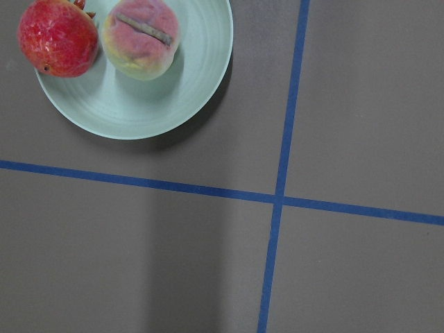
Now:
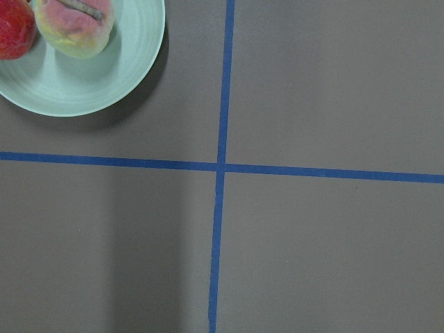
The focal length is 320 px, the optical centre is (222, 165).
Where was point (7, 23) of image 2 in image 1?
[73, 43]
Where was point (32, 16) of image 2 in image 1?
[95, 35]
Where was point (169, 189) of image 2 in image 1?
[223, 218]
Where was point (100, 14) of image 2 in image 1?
[169, 38]
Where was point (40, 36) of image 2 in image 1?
[102, 53]
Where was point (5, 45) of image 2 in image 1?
[68, 65]
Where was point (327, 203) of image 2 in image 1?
[393, 248]
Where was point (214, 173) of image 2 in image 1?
[271, 205]
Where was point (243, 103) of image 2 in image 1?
[308, 132]
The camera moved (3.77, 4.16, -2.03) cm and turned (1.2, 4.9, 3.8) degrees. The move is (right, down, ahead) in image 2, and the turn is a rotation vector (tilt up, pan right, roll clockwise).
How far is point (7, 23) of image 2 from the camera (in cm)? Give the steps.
In image 1: (73, 43)
Lens distortion: small
Corrected for the turn = (73, 43) rotated by (-1.2, -4.9, -3.8) degrees = (32, 57)
Shift in y = 57 − 23 = 34 px
Pixels from centre = 57 − 165 = -108 px
Depth = (focal length × move down − pixels from centre × move ahead) ÷ shift = (320 × 4.16 − (-108) × (-2.03)) ÷ 34 = (1331.2 − 219.24) ÷ 34 = 1111.96 ÷ 34 = 32.7 cm
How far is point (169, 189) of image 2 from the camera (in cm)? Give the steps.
In image 1: (223, 218)
Lens distortion: small
Corrected for the turn = (223, 218) rotated by (-1.2, -4.9, -3.8) degrees = (199, 226)
Shift in y = 226 − 189 = 37 px
Pixels from centre = 226 − 165 = 61 px
Depth = (focal length × move down − pixels from centre × move ahead) ÷ shift = (320 × 4.16 − 61 × (-2.03)) ÷ 37 = (1331.2 − (-123.83)) ÷ 37 = 1455.03 ÷ 37 = 39.3 cm
